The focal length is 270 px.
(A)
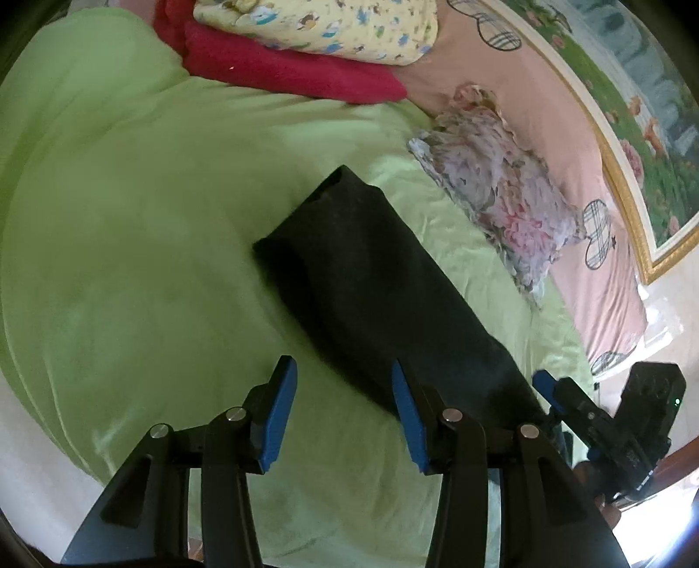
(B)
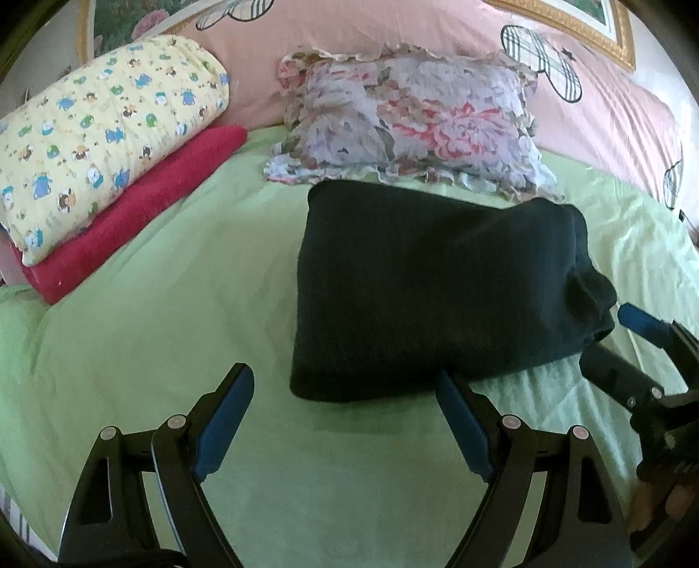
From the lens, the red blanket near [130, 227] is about 28.0 centimetres away.
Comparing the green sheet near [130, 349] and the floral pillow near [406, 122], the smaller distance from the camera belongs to the green sheet.
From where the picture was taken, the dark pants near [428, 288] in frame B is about 13.5 centimetres away.
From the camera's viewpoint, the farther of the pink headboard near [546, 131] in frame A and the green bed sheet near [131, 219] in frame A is the pink headboard.
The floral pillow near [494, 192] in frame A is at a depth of 43.9 centimetres.
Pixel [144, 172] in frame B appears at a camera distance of 31.4 centimetres.
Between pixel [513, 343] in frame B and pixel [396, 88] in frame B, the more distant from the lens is pixel [396, 88] in frame B.
